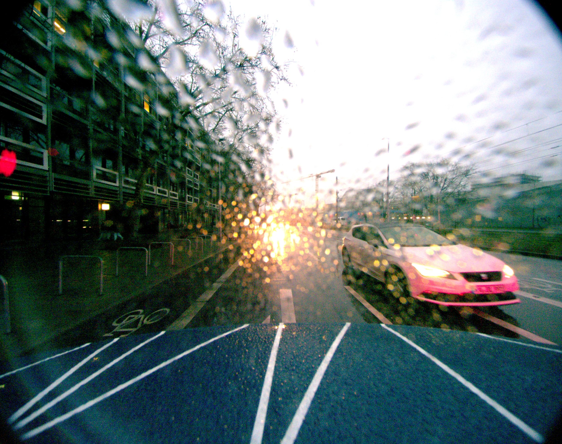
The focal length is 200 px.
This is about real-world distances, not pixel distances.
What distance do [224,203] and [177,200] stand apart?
90.0 ft

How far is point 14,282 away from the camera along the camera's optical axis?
5459mm

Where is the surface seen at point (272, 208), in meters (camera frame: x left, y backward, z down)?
(2.91, -62.64, -4.99)

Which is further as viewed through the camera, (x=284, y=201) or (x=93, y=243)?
(x=284, y=201)

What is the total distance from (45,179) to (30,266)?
253 inches

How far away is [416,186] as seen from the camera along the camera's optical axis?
55652mm

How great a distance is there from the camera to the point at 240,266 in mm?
7665

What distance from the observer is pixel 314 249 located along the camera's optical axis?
11.4m

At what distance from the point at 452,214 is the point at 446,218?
7.14 feet

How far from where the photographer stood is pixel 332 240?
16.3 meters

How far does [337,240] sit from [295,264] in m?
8.75

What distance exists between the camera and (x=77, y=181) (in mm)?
12540

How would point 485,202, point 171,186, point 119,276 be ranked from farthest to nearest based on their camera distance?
point 485,202
point 171,186
point 119,276

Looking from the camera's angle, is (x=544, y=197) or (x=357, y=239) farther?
(x=544, y=197)

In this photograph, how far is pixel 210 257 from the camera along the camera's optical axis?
10.0 metres

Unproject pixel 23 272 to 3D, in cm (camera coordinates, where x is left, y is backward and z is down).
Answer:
(871, -665, 161)

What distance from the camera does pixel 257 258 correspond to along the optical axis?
9.33 m

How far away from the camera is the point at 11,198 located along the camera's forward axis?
44.1ft

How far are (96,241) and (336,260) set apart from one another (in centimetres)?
1813

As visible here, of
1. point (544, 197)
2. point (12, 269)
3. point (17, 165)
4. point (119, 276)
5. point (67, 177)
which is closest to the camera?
point (119, 276)

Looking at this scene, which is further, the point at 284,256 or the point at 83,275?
the point at 284,256

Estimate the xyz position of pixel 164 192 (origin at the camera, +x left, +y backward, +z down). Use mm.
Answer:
(14720, -24614, -3999)

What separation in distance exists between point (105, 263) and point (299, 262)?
7879mm
